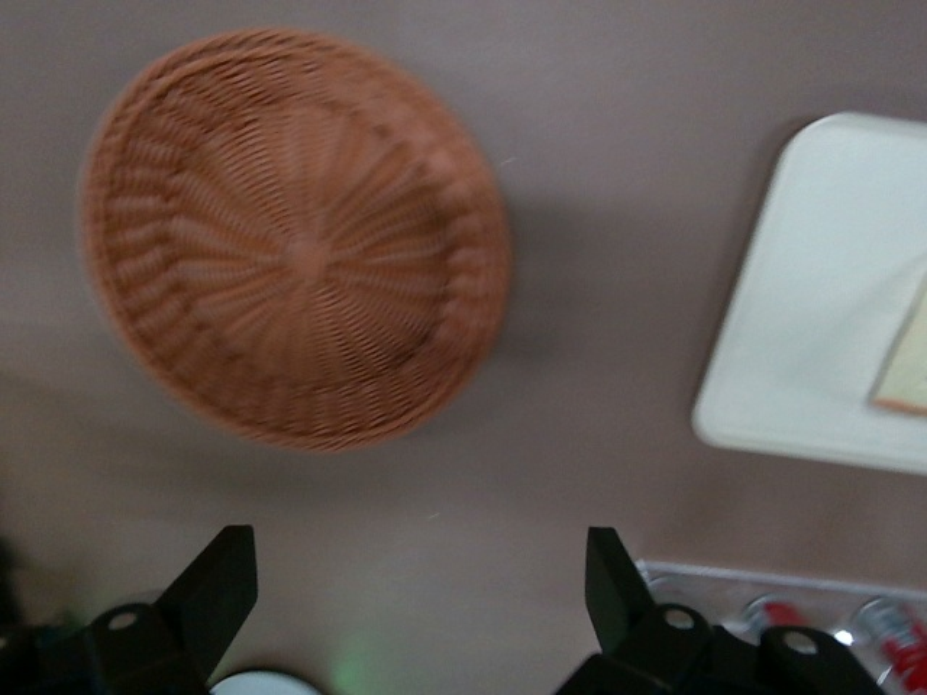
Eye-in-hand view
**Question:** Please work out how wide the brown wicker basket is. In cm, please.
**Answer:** 28.7

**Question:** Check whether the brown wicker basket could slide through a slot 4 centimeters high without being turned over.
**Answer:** nope

